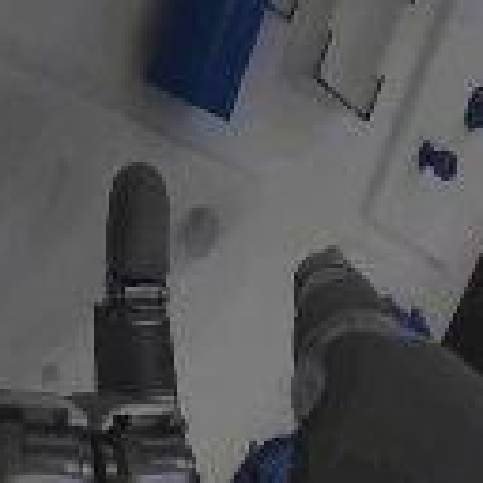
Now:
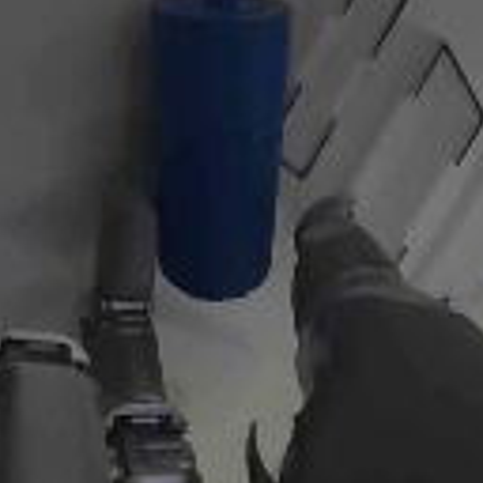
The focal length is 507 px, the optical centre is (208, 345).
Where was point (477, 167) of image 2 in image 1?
[435, 16]
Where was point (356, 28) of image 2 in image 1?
out of view
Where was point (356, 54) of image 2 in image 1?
out of view
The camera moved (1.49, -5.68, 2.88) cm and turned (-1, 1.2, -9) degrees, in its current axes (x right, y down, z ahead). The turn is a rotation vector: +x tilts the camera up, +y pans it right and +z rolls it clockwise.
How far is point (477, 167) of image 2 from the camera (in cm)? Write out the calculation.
In image 1: (435, 16)
Lens distortion: too large to triangulate
Estimated depth ≈ 19.6 cm
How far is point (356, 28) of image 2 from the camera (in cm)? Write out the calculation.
In image 1: out of view, so can't triangulate
Estimated depth ≈ 13.0 cm
